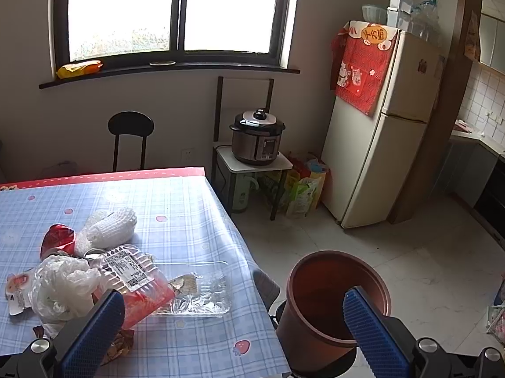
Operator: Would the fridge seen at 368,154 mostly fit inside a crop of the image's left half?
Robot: no
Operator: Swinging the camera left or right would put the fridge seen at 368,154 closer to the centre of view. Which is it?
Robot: right
